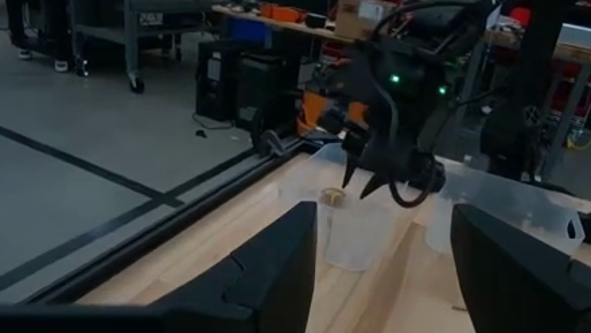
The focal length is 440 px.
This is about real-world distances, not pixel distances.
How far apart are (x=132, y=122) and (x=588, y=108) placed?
342.6 centimetres

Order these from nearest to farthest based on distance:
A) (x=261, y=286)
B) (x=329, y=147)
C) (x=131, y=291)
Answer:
1. (x=261, y=286)
2. (x=131, y=291)
3. (x=329, y=147)

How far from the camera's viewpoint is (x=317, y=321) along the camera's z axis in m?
0.45

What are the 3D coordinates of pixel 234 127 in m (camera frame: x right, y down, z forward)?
(-0.421, -0.281, 3.184)

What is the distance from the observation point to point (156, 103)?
340.4 cm

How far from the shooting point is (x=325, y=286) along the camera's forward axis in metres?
0.50

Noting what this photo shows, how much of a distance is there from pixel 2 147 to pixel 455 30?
2.69 metres

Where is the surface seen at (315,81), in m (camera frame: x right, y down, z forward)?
(0.139, -0.562, 2.879)

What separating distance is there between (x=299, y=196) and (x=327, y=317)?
0.25 meters

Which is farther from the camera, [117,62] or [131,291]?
[117,62]

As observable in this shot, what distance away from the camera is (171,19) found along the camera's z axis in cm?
388.5

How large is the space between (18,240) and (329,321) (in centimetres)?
177.7

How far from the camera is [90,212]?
6.753 feet

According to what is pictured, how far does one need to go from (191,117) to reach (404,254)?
2845mm

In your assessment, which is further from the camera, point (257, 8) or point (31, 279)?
point (257, 8)

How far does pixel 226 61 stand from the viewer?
3118 millimetres

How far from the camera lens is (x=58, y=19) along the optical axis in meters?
3.68

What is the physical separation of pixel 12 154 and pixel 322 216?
2361 mm

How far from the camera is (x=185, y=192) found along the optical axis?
229.7cm

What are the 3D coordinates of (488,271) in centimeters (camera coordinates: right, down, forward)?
(3.7, 2.0, 8.1)

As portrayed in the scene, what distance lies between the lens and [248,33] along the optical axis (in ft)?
11.38

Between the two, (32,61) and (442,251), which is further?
(32,61)

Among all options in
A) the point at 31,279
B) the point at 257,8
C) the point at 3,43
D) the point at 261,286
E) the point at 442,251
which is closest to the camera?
the point at 261,286
